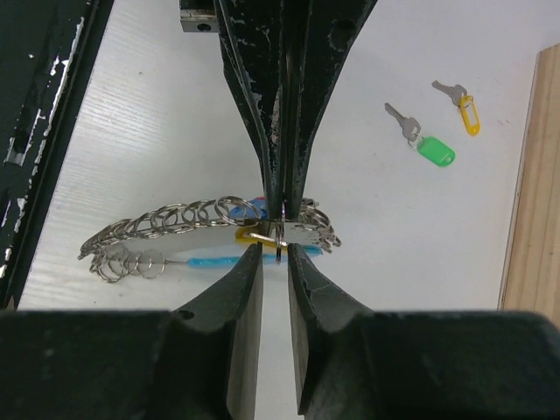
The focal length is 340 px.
Suppose the photo fades out column by column, beginning on the left. Is the green-tagged key at (430, 148) gone before the middle of the picture?
Answer: no
Is nudging the green-tagged key at (430, 148) to the right in the camera frame the way to close the gap between it and the gripper?
Answer: no
Splitting the photo into two halves along a vertical line through the gripper, is the yellow tag at (469, 114) missing from the right or left part?
Answer: left
